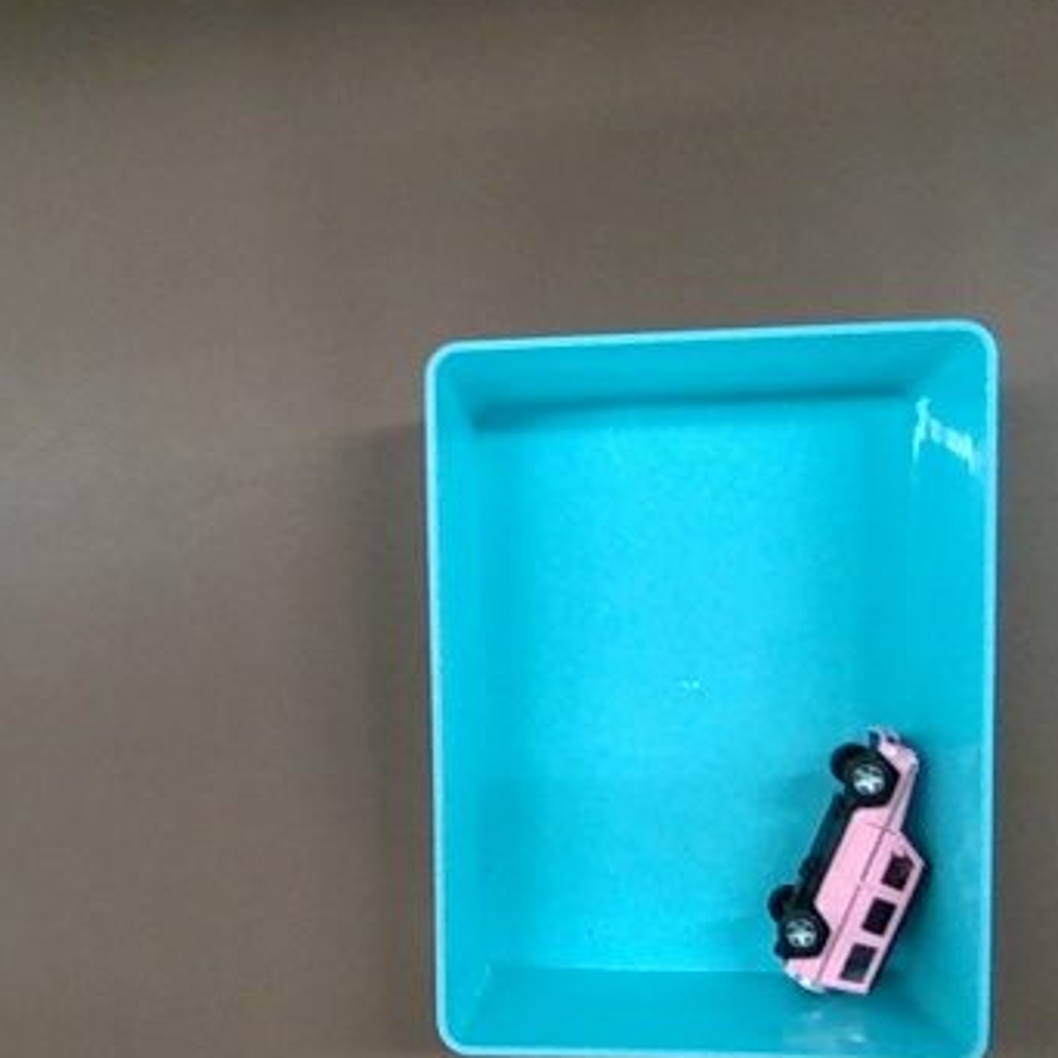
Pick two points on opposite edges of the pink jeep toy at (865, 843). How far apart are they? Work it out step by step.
Real size ≈ 12.5 cm
Edges: (801, 985), (909, 748)
Size in the image = √((909 - 801)² + (985 - 748)²) = 260 px
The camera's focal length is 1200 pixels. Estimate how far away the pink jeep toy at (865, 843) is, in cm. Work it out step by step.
Depth = focal length × real size / size in the image = 1200 × 12.5 / 260 = 57.7 cm
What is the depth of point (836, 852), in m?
0.571
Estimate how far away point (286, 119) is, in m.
0.631
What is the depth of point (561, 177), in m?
0.613
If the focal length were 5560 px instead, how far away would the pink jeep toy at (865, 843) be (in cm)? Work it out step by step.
Depth = focal length × real size / size in the image = 5560 × 12.5 / 260 = 267.3 cm
